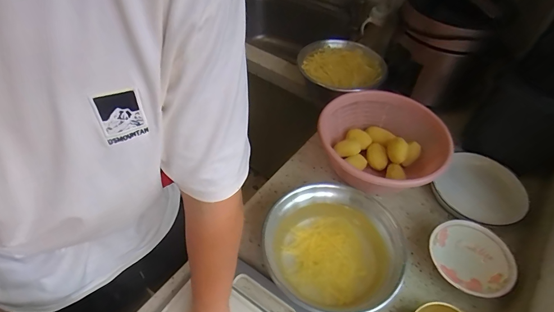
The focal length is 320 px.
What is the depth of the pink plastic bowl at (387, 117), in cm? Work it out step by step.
Endpoints: (321, 141), (453, 141)
True span: about 31.2 cm
Span in pixels = 453 - 321 = 132 px
Distance from the camera = focal length * true span / span in pixels = 320 * 31.2 / 132 = 75.6 cm
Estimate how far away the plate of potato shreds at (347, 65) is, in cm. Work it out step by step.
Endpoints: (297, 64), (386, 64)
True span: about 25.5 cm
Span in pixels = 386 - 297 = 89 px
Distance from the camera = focal length * true span / span in pixels = 320 * 25.5 / 89 = 91.7 cm
